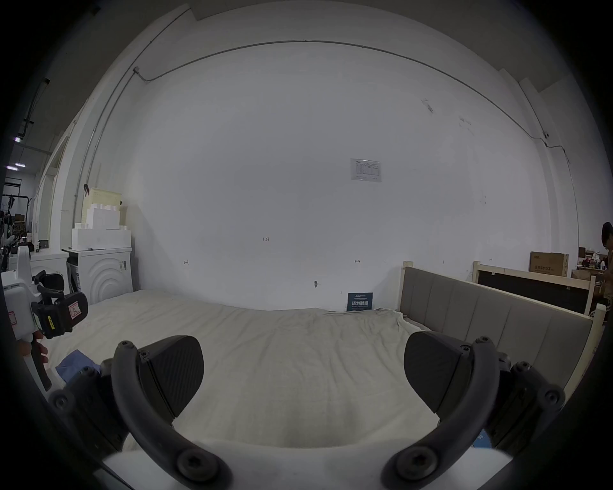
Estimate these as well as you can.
In this picture, how far from the camera is the spot at [332, 280]? Answer in cm. about 118.5 cm
How far off is the spot at [314, 120] from whoever took this picture? Answer in cm. about 115.3 cm
Along the viewing direction, how far away is the spot at [296, 153]? Answer in cm. about 116.3 cm
Work out how far the spot at [283, 294] is from the spot at [332, 280]. Answer in cm. about 34.5 cm
If I drew a straight line from the spot at [287, 147] to the spot at [314, 120], how long would it be? Answer in cm. about 31.4 cm
At what distance from the camera does the spot at [287, 147] appear? Answer in cm. about 116.2 cm
Camera-to-spot at [310, 154] range? Answer in cm. about 116.2 cm
